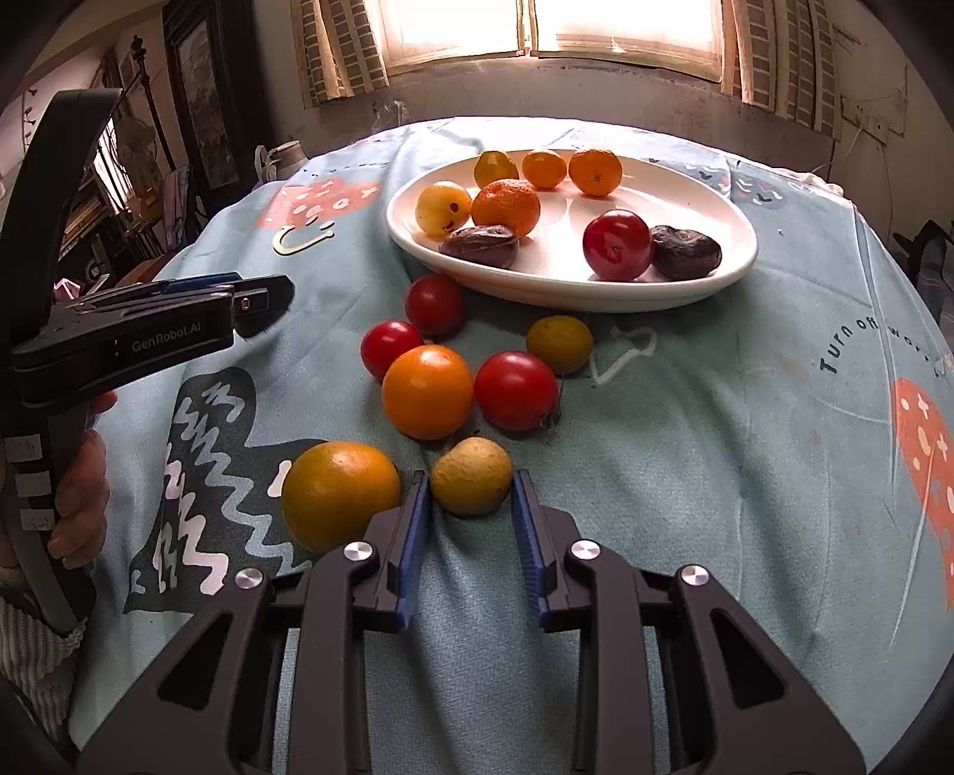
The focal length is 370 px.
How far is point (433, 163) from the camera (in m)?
0.350
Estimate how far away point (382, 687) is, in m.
0.083
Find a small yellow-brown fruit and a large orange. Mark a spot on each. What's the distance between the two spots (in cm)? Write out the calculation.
Small yellow-brown fruit: pixel (471, 476), depth ≈ 11.0 cm
Large orange: pixel (340, 495), depth ≈ 10.0 cm
Gap in the image plane ≈ 3.9 cm
Depth gap = 11.0 - 10.0 = 1.0 cm
Straight-line distance = √(gap in the image plane² + depth gap²) = √(3.9² + 1.0²) = 4.0 cm
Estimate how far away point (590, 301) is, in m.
0.144
